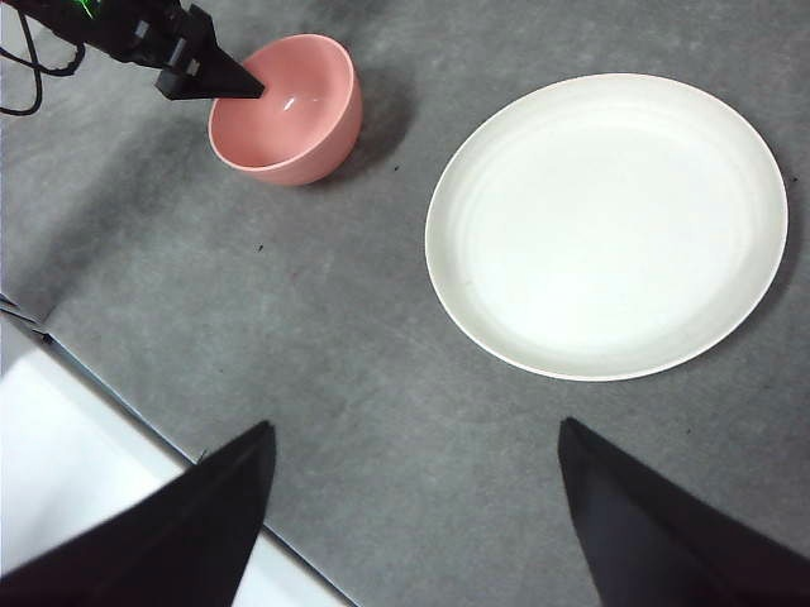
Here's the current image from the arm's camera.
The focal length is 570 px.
Shift needed to aim at the bowl near <291, 135>, excluding any forward motion, in metres?
The alignment correction needed for the bowl near <291, 135> in the gripper's frame is 0.101 meters left and 0.029 meters up.
If the hand keeps moving straight where it points, how far until the fingertips are level with the bowl near <291, 135>, in metres?
In the pointing direction, the distance still to close between the jaws and the bowl near <291, 135> is 0.383 meters.
Checking: how far is the white plate near <605, 233> from my camera right now, in metres?
In camera coordinates, the white plate near <605, 233> has a depth of 0.351 meters.
teleop check: sideways distance from claw to the white plate near <605, 233>, in metres?
Seen from the wrist camera, the white plate near <605, 233> is offset from the fingertips by 0.116 meters right.
